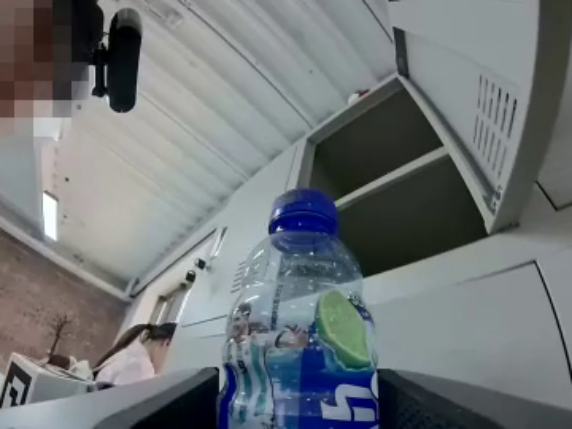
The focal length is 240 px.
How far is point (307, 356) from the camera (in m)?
0.076
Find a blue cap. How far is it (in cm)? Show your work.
Pixel: (302, 208)
Edges: (272, 210), (336, 212)
Apparent size = √((336 − 272)² + (212 − 210)²) = 64 px
Physical size ≈ 3.1 cm
Distance = focal length × physical size ÷ apparent size = 240 × 3.1 ÷ 64 = 11.6 cm
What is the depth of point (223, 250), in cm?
52.1
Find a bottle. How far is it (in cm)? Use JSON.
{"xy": [299, 398], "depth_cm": 6.9}
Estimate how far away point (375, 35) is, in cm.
106.7
